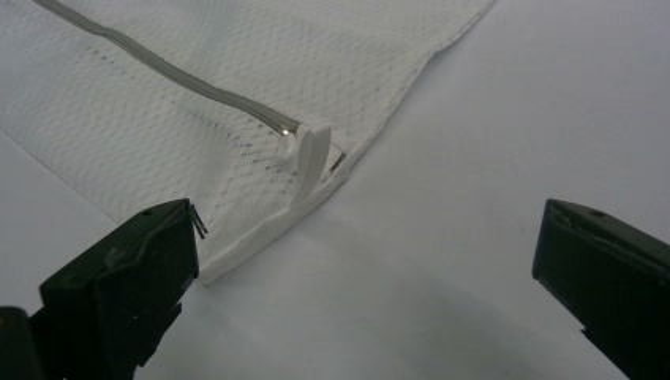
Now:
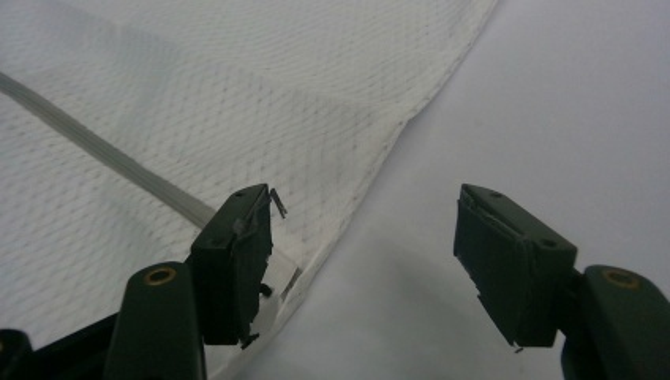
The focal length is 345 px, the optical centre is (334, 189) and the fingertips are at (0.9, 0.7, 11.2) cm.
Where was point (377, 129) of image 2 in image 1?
[409, 57]
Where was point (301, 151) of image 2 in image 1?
[346, 71]
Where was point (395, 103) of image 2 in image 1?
[424, 41]
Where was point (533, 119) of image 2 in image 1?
[542, 59]
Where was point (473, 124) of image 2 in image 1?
[490, 61]
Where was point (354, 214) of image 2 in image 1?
[389, 118]
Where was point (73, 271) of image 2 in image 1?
[160, 155]
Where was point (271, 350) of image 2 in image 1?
[319, 212]
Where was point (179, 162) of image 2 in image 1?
[243, 81]
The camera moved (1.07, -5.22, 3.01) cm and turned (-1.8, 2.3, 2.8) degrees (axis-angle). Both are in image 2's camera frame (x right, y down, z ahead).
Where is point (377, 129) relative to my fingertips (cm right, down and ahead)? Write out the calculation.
Same point in image 1: (409, 57)
Lens distortion: small
With the camera's turn undone = (409, 57) rotated by (1.8, -2.3, -2.8) degrees = (389, 42)
Shift in y = 42 - 129 = -87 px
Pixels from centre = 42 - 189 = -147 px
Depth = (focal length * move down - pixels from centre * move ahead) / shift = (345 * (-5.22) - (-147) * 3.01) / (-87) = (-1800.9 - (-442.47)) / (-87) = -1358.43 / (-87) = 15.6 cm
Right of the camera = (x - centre x) * depth / focal length = (377 - 334) * 15.6 / 345 = 1.9 cm
Down from the camera = (y - centre y) * depth / focal length = (129 - 189) * 15.6 / 345 = -2.7 cm
Offset = (right, down, depth) - fingertips = (1.9, -2.7, 15.6) - (0.9, 0.7, 11.2) = (1.0, -3.4, 4.4) cm
Is that point where the fingertips would close? no
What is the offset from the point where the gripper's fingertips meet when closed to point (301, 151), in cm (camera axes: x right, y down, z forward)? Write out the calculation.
Same point in image 1: (346, 71)
Lens distortion: small
With the camera's turn undone = (346, 71) rotated by (1.8, -2.3, -2.8) degrees = (326, 59)
Shift in y = 59 - 151 = -92 px
Pixels from centre = 59 - 189 = -130 px
Depth = (focal length * move down - pixels from centre * move ahead) / shift = (345 * (-5.22) - (-130) * 3.01) / (-92) = (-1800.9 - (-391.3)) / (-92) = -1409.6 / (-92) = 15.3 cm
Right of the camera = (x - centre x) * depth / focal length = (301 - 334) * 15.3 / 345 = -1.5 cm
Down from the camera = (y - centre y) * depth / focal length = (151 - 189) * 15.3 / 345 = -1.7 cm
Offset = (right, down, depth) - fingertips = (-1.5, -1.7, 15.3) - (0.9, 0.7, 11.2) = (-2.4, -2.4, 4.1) cm
Is that point where the fingertips would close? no
